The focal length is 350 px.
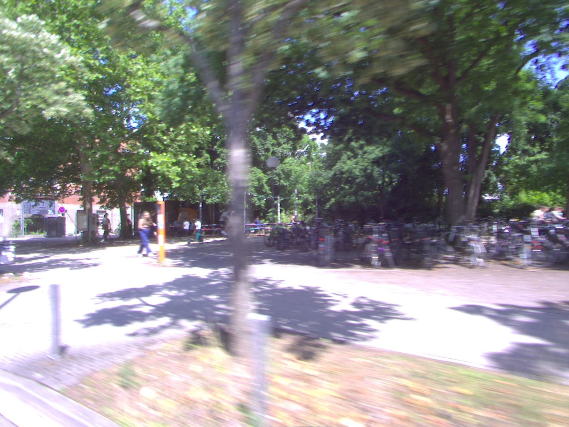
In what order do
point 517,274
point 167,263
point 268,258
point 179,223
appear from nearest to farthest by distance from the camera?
point 517,274 < point 167,263 < point 268,258 < point 179,223

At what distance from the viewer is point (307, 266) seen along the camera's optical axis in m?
9.41

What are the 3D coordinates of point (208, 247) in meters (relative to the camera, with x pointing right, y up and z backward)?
(-3.45, -1.47, -16.14)

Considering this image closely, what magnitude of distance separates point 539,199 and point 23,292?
115ft

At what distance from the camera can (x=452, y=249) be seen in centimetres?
932

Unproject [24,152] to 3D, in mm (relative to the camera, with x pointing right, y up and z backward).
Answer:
(-11766, 2666, -16546)

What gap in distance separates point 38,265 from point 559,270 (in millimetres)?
14044

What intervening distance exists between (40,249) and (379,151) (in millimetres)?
18810

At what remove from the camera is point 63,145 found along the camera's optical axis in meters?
17.7

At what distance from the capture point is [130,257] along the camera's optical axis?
12.2m

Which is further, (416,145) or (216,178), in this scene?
(216,178)

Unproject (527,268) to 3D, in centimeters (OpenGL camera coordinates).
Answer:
(578, -126, -797)

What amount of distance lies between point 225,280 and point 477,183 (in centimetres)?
1748

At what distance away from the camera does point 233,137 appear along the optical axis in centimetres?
334

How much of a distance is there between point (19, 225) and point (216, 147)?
20.7 m

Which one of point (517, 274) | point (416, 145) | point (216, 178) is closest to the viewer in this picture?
point (517, 274)

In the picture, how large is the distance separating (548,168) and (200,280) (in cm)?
2200

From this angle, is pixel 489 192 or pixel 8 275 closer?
pixel 8 275

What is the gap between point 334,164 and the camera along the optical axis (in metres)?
25.1

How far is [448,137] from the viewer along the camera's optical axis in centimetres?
1128

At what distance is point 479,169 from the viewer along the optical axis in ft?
63.8

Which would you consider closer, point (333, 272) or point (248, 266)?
point (248, 266)

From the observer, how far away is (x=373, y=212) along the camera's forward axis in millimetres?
28201
